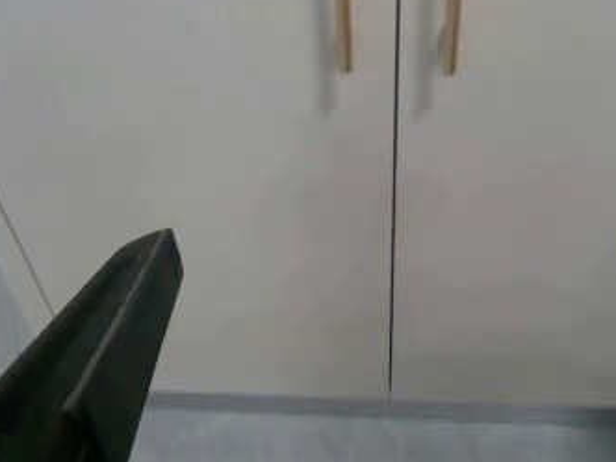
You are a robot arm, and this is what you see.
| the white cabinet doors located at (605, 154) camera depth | 51.4 centimeters |
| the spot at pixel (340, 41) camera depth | 46.4 centimeters |
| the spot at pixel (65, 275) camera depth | 67.7 centimeters |
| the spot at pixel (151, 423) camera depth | 87.8 centimeters |
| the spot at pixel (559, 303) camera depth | 62.2 centimeters |
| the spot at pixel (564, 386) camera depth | 70.0 centimeters |
